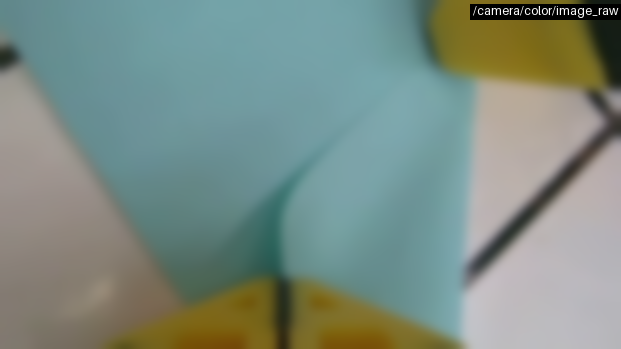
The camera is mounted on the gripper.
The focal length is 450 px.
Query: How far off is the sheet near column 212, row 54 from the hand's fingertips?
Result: 5.5 centimetres
